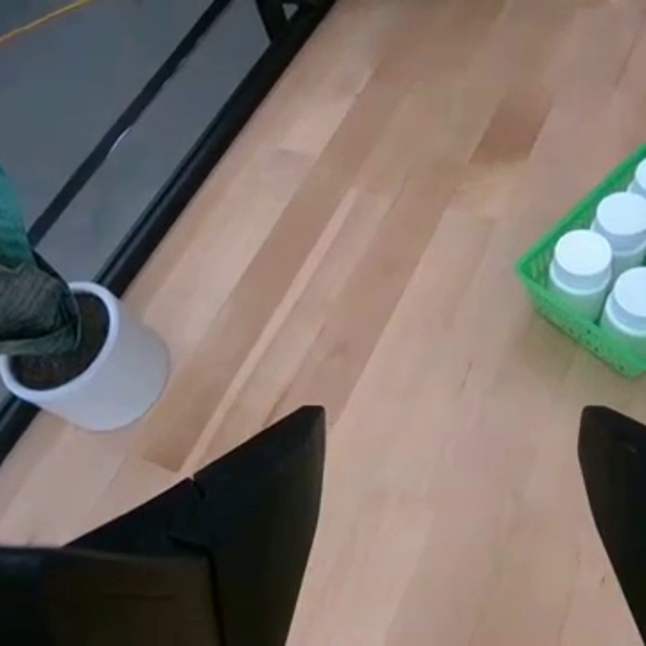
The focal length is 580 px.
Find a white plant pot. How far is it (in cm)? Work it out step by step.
Position in the image: (110, 395)
Edges: (48, 411), (133, 318)
Span in the image = sqrt((133 - 48)^2 + (411 - 318)^2) = 126 px
True span: about 8.6 cm
Distance from the camera = focal length * true span / span in the image = 580 * 8.6 / 126 = 39.6 cm
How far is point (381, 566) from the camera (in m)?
0.38
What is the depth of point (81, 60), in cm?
227.0
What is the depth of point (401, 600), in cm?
36.6
